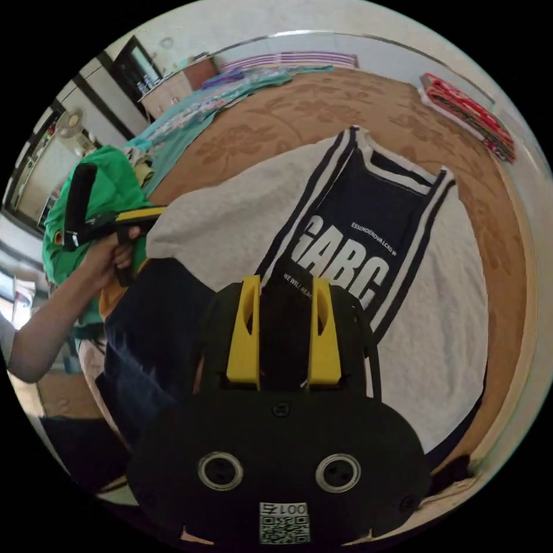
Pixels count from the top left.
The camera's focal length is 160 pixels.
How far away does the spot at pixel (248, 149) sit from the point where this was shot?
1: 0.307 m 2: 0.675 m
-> 1
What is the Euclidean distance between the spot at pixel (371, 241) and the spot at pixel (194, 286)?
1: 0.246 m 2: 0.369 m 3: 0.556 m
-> 1
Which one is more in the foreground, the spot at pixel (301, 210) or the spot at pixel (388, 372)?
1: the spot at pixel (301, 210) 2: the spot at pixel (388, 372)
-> 2
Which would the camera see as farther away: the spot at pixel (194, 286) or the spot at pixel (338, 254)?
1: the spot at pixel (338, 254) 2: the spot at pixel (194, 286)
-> 2
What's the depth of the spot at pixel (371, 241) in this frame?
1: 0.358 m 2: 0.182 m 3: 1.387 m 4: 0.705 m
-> 2
